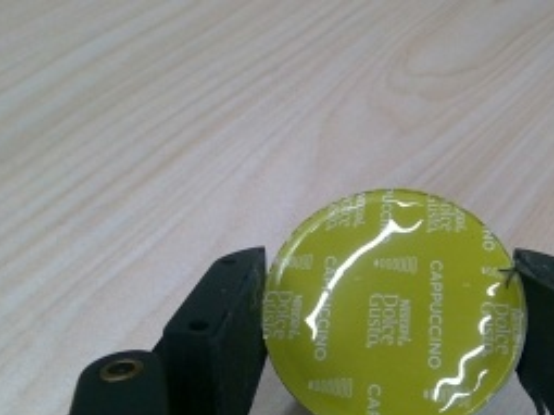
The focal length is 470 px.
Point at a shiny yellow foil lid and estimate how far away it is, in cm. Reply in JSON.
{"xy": [396, 307], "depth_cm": 8.1}
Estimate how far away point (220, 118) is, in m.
0.174
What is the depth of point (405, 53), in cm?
19.9
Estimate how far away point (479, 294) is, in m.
0.083
